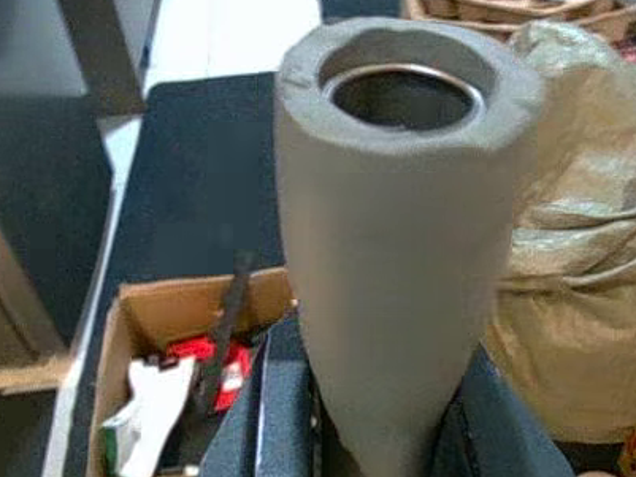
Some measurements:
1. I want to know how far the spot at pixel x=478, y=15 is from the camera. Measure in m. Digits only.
1.092
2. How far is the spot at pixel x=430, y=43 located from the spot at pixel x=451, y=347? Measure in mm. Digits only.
33
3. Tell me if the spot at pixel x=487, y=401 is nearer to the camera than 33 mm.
nope
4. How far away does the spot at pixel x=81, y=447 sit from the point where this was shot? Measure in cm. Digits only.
95.6
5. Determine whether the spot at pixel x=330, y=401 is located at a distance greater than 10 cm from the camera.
nope
